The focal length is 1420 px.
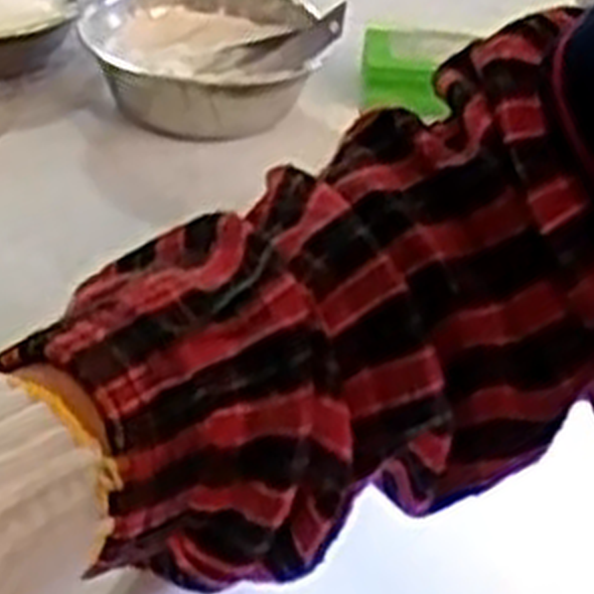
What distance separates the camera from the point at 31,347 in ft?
0.989

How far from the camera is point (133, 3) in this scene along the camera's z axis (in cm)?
83.7

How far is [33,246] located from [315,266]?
0.375 meters

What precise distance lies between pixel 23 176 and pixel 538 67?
44.0 cm

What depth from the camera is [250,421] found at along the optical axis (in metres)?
0.315

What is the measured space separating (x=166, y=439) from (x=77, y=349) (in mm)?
27

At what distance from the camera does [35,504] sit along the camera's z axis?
0.888 feet

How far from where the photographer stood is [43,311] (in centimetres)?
67.8

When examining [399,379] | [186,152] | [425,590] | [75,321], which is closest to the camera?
[75,321]

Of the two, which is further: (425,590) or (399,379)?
(425,590)

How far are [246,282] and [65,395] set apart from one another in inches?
2.17

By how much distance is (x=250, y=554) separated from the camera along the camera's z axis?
334mm

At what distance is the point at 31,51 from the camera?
844mm

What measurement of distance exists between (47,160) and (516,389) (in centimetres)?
45.1

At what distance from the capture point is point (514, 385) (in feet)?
1.235

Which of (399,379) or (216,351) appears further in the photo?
(399,379)

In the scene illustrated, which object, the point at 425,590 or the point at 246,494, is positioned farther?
the point at 425,590

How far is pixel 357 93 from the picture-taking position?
2.824ft

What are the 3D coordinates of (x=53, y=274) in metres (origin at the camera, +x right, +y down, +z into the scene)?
(-0.119, -0.011, 0.684)

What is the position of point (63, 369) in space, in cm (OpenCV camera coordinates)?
(-4.9, 1.5, 29.4)

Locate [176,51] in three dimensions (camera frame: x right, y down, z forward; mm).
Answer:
(-72, -147, 836)

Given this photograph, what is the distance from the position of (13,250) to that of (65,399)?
41.4cm

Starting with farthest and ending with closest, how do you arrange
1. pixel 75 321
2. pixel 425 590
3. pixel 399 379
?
pixel 425 590, pixel 399 379, pixel 75 321
